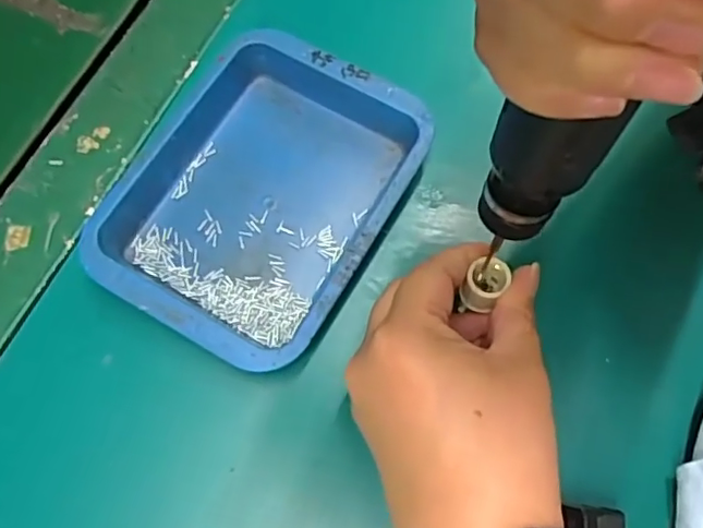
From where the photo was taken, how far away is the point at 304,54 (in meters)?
0.32

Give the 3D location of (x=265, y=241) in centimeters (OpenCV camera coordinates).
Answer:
(-4.3, -1.1, 30.8)

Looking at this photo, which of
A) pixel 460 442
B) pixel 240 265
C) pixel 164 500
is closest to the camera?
pixel 460 442

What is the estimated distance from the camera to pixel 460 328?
28.1 cm

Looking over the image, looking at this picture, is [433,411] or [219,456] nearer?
[433,411]

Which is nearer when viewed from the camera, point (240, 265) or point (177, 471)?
point (177, 471)

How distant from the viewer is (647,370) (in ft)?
1.01

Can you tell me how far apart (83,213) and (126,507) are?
14.5cm

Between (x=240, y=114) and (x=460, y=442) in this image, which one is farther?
(x=240, y=114)

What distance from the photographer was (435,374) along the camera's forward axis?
0.21 meters

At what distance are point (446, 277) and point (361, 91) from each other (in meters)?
0.12

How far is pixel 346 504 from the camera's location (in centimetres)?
27.4

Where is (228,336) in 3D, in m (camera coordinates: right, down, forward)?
(-0.054, 0.032, 0.273)

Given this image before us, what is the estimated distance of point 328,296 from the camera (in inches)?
10.95

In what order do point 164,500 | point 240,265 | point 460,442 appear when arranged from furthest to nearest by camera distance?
point 240,265
point 164,500
point 460,442

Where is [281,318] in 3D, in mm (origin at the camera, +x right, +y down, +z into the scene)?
(-33, 25, 291)

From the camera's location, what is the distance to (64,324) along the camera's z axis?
294mm

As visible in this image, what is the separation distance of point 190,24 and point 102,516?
26.1 centimetres

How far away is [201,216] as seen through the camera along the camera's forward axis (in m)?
0.31

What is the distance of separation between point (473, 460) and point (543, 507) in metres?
0.03

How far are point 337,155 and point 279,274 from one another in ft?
0.24

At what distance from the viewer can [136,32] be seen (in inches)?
14.03

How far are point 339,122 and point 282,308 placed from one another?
0.11 m
